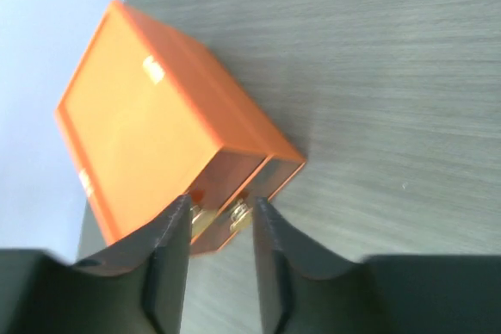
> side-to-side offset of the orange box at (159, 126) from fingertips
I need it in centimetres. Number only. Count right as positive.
-5.7
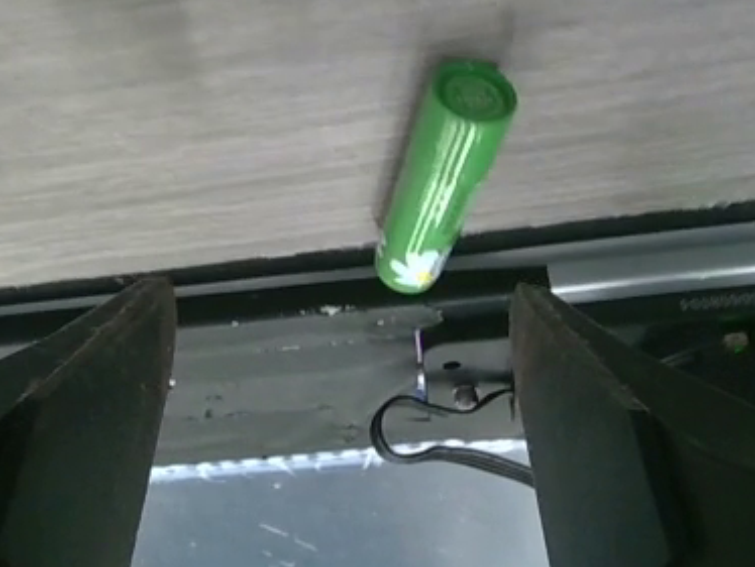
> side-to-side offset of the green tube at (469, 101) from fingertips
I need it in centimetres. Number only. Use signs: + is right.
+2.7
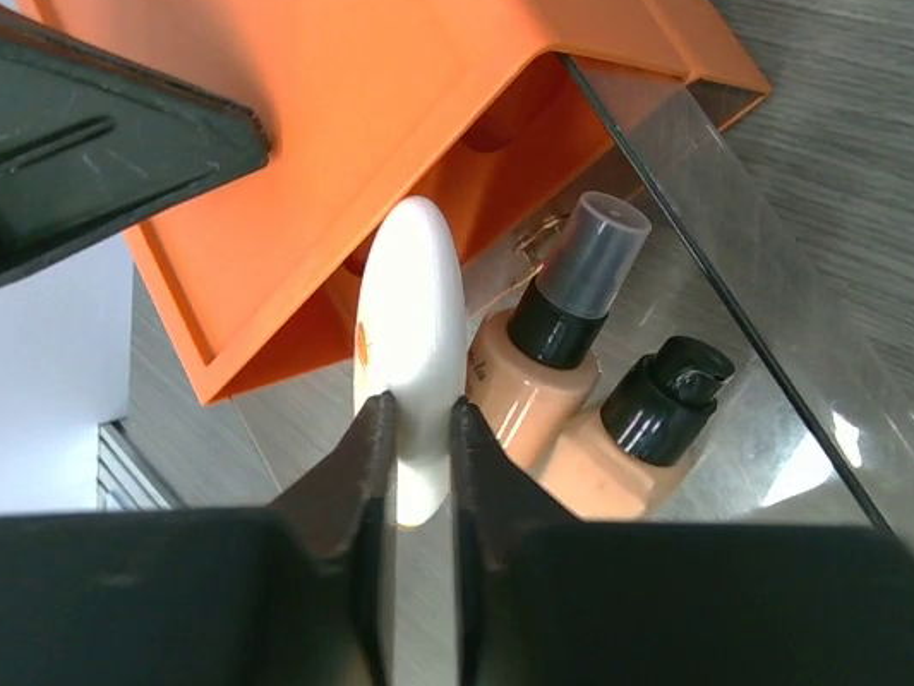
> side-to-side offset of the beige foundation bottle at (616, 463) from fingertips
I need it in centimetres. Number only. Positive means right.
+4.7
